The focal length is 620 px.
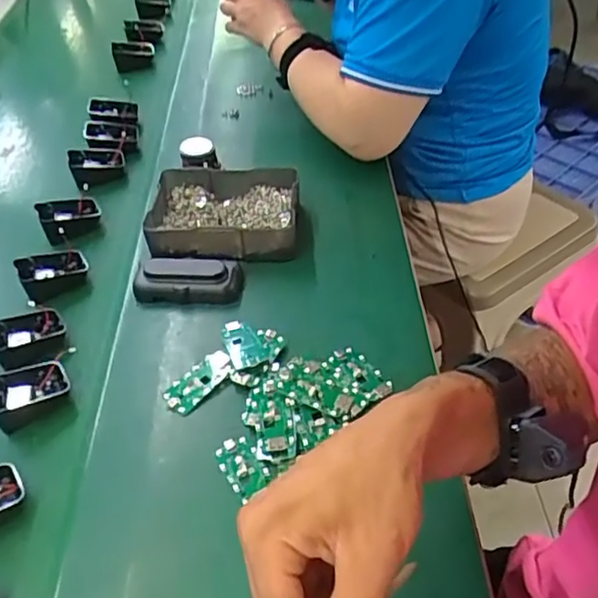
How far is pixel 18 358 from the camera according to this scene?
564mm

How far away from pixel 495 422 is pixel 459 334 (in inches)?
25.94

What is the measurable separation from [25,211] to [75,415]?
2.706 ft

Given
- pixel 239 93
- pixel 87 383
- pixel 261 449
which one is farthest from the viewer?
pixel 239 93

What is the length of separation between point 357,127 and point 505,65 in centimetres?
21.4

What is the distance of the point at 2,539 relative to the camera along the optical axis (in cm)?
47.9

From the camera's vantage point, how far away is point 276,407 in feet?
1.70

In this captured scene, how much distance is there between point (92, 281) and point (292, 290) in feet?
0.75

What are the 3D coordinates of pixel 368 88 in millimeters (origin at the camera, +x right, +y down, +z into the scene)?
(80, -242, 714)

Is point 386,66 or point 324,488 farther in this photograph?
point 386,66

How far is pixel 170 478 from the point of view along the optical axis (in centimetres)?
49.8

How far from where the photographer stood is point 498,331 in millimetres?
1012

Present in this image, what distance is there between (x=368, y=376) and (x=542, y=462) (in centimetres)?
22.8

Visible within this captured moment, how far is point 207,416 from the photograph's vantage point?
0.53 m

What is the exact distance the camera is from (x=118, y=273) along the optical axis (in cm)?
70.3

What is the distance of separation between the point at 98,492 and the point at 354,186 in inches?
17.49

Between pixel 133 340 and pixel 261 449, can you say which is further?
pixel 133 340

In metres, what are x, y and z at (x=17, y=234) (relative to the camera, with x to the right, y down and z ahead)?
(-0.587, -0.134, 1.292)

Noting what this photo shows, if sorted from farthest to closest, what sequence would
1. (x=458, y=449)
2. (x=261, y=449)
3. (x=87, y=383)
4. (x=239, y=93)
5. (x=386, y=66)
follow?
(x=239, y=93), (x=386, y=66), (x=87, y=383), (x=261, y=449), (x=458, y=449)

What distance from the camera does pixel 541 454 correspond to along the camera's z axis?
330mm

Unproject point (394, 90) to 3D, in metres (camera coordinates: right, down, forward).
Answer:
(0.110, -0.241, 0.717)

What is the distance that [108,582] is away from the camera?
0.44 meters

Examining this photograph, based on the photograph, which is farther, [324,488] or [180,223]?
[180,223]
